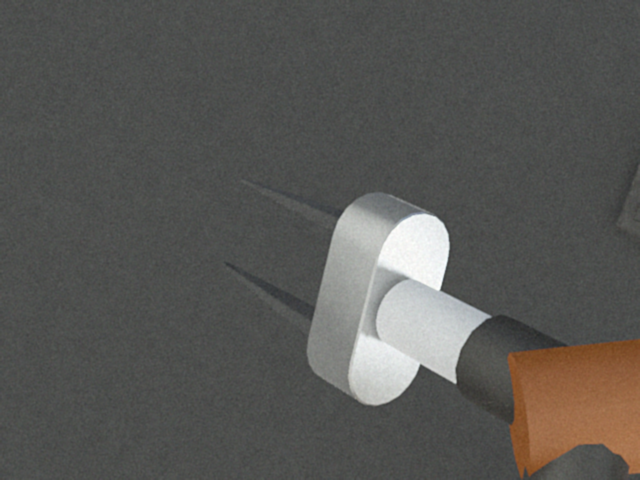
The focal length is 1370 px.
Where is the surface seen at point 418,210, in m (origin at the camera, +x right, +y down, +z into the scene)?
(0.056, -0.017, 0.776)

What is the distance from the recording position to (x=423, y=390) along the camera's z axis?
3.680 ft

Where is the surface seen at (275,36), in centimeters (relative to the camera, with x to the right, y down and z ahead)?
(-3.8, -17.3, 116.2)

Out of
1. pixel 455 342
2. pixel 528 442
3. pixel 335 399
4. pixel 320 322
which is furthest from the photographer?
pixel 335 399

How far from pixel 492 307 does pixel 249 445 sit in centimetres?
22.9

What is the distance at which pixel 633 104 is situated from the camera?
3.787 feet

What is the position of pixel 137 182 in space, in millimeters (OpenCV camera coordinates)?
(-153, -48, 1145)

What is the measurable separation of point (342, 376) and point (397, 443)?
34.7 centimetres

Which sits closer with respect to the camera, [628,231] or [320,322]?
[320,322]

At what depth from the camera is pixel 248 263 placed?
113.6 cm

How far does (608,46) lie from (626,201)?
135 mm

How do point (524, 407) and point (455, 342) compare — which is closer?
point (524, 407)

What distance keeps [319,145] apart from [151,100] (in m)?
0.147

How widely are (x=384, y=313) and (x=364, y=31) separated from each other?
0.452 m

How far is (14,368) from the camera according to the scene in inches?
44.25

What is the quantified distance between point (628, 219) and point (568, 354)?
1.576ft

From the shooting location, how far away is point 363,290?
769 millimetres

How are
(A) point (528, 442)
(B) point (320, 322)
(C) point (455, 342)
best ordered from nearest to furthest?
1. (A) point (528, 442)
2. (C) point (455, 342)
3. (B) point (320, 322)

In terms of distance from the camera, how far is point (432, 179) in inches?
45.10

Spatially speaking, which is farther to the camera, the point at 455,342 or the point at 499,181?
the point at 499,181

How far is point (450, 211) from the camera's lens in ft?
3.746

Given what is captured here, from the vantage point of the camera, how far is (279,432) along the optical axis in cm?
111.7

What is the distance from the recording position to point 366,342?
0.777 meters
